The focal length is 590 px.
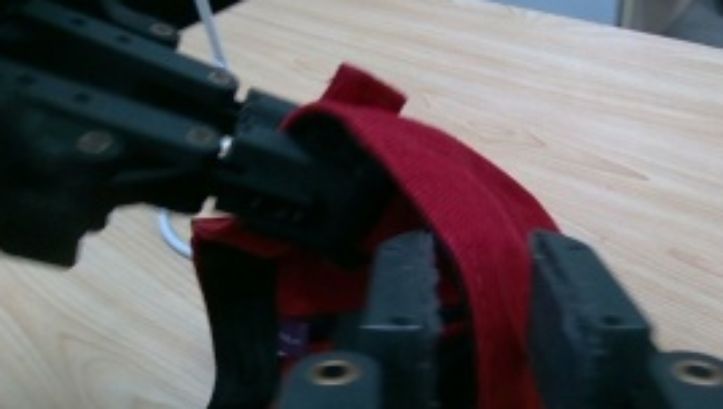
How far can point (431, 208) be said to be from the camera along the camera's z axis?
0.114 metres

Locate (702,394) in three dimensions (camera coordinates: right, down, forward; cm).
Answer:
(3.9, 2.2, 6.2)

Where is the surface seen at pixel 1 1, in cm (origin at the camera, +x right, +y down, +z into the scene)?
(-8.1, -4.6, 14.6)

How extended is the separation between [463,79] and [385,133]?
0.359m

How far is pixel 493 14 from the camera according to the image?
55.6 centimetres

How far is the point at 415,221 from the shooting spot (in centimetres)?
15.4

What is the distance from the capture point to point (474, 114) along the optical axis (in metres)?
0.432

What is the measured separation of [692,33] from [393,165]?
179.8 centimetres

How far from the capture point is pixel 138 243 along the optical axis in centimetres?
38.1

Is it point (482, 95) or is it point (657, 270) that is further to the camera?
point (482, 95)

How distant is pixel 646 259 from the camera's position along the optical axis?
298 millimetres

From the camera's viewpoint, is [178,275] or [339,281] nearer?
[339,281]

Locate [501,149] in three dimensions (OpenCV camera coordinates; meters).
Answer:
(0.096, -0.037, 0.392)

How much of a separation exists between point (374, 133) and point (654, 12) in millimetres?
1692

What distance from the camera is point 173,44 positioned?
0.170 m

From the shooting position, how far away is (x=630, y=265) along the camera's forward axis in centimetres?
29.7

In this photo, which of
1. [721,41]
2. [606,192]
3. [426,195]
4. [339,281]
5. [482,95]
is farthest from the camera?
[721,41]

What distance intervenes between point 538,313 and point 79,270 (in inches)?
13.47

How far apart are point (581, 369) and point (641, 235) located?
0.884 ft

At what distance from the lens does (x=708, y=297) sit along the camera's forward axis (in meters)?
0.272

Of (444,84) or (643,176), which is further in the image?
(444,84)

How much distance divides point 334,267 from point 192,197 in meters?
0.051

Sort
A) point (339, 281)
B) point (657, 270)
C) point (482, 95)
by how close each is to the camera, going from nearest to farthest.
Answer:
point (339, 281)
point (657, 270)
point (482, 95)
